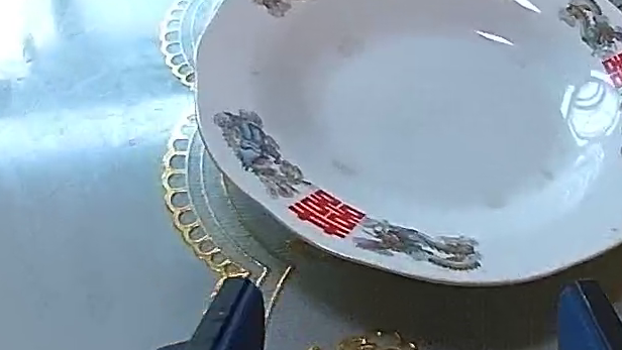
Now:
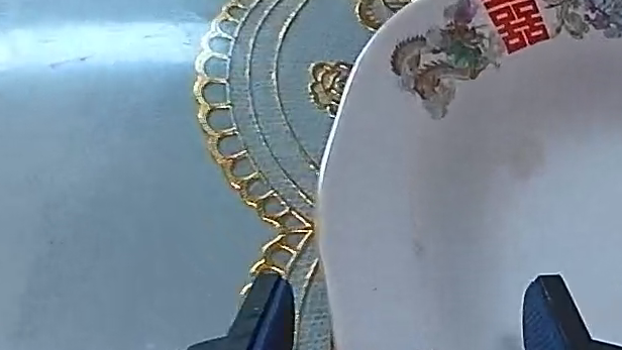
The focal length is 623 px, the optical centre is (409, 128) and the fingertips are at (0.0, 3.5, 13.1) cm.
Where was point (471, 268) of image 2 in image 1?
[307, 106]
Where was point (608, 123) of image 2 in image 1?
[410, 24]
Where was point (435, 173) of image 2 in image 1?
[275, 46]
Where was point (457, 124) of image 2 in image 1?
[295, 25]
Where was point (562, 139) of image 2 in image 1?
[375, 35]
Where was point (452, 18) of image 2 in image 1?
out of view
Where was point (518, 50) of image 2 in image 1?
out of view
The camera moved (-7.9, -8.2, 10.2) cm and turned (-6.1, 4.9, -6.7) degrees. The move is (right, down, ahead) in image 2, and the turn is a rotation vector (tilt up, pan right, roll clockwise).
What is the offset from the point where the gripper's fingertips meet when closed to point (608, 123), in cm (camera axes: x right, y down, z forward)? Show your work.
Match in image 1: (410, 24)
Lens distortion: small
Corrected for the turn = (410, 24) rotated by (6.1, -4.9, 6.7) degrees = (372, -48)
Shift in x = 372 − 608 = -236 px
Pixels from centre = 372 − 409 = -37 px
Depth = (focal length × move right − pixels from centre × move ahead) / shift = (623 × (-7.9) − (-37) × 10.2) / (-236) = (-4921.7 − (-377.4)) / (-236) = -4544.3 / (-236) = 19.3 cm
Right of the camera ≈ 6.4 cm
Down from the camera ≈ -0.1 cm
From the fingertips = (right, down, depth) − fingertips = (6.4, -0.1, 19.3) − (0.0, 3.5, 13.1) = (6.4, -3.6, 6.2) cm
Is that point where the fingertips would close? no
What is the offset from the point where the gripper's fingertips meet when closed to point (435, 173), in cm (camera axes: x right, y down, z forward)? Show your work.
Match in image 1: (275, 46)
Lens distortion: small
Corrected for the turn = (275, 46) rotated by (6.1, -4.9, 6.7) degrees = (230, -44)
Shift in y = -44 − 173 = -217 px
Pixels from centre = -44 − 128 = -172 px
Depth = (focal length × move down − pixels from centre × move ahead) / shift = (623 × (-8.2) − (-172) × 10.2) / (-217) = (-5108.6 − (-1754.4)) / (-217) = -3354.2 / (-217) = 15.5 cm
Right of the camera = (x − centre x) × depth / focal length = (435 − 409) × 15.5 / 623 = 0.6 cm
Down from the camera = (y − centre y) × depth / focal length = (173 − 128) × 15.5 / 623 = 1.1 cm
From the fingertips = (right, down, depth) − fingertips = (0.6, 1.1, 15.5) − (0.0, 3.5, 13.1) = (0.6, -2.4, 2.4) cm
Is that point where the fingertips would close? no
